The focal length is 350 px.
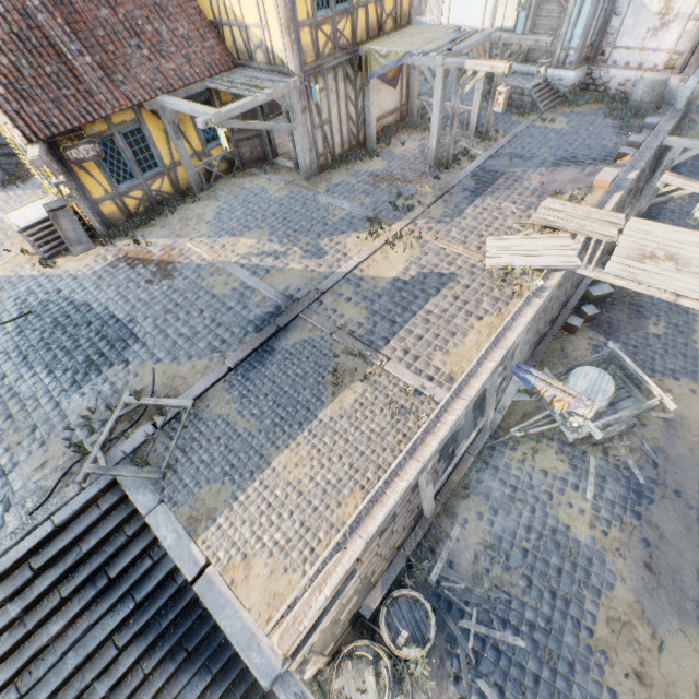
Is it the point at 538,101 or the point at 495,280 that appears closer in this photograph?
the point at 495,280

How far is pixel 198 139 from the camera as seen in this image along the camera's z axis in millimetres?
11781

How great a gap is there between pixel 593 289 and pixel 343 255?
8798 mm

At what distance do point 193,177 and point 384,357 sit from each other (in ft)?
32.0

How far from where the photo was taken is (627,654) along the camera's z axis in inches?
261

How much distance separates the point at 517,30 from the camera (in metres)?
14.6

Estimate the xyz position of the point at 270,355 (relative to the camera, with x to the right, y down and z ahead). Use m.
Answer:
(-1.73, 0.13, 7.63)

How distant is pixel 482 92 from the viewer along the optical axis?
1219cm

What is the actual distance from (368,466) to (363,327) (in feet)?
10.4

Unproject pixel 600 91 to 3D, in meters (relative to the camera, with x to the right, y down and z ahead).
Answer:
(10.34, -10.66, 14.42)

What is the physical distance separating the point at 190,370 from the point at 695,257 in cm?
1158

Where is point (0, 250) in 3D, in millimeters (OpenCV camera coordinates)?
(-11154, -3160, 11172)

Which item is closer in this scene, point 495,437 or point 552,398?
point 552,398

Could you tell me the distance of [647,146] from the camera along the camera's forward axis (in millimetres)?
11727

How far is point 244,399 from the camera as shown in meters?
7.00

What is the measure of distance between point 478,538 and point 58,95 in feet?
49.3

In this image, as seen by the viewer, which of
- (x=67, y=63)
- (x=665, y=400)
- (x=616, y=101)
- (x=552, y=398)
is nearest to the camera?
(x=552, y=398)

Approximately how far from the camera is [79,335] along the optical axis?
27.8 feet

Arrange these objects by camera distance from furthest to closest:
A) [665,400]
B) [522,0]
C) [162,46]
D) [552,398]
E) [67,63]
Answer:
[522,0]
[162,46]
[67,63]
[665,400]
[552,398]

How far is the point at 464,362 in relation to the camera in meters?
7.07

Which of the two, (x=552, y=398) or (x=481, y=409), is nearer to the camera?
(x=552, y=398)

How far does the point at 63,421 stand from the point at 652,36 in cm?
2188

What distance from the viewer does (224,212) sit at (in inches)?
451
